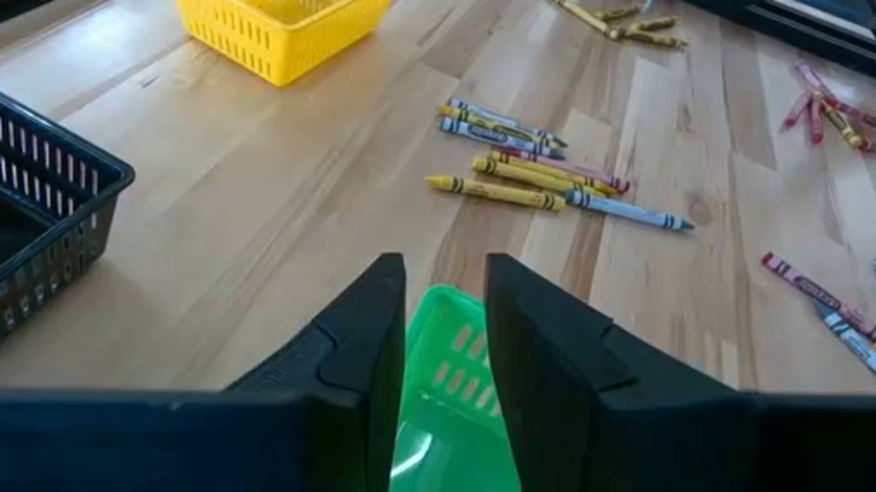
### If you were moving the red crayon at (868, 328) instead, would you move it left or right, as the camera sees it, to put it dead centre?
left

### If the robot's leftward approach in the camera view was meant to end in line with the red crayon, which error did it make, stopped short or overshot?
overshot

